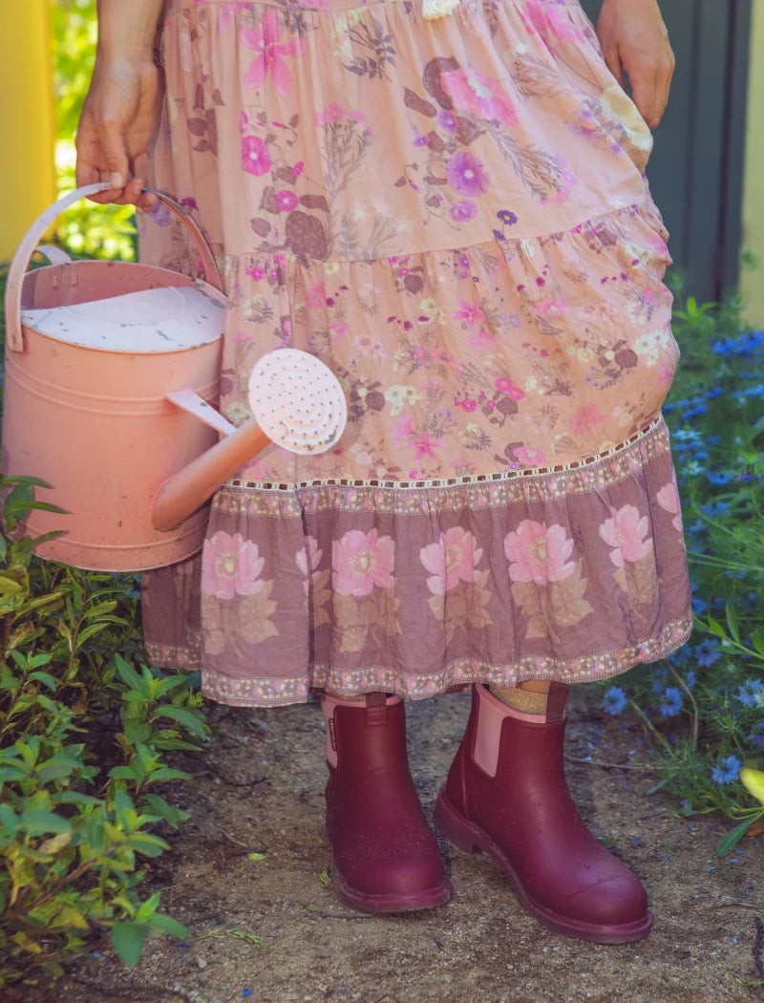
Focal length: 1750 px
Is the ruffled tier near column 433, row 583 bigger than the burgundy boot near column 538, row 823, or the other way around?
the ruffled tier
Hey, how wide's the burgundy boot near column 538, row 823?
0.11 m
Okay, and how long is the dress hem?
0.49 m
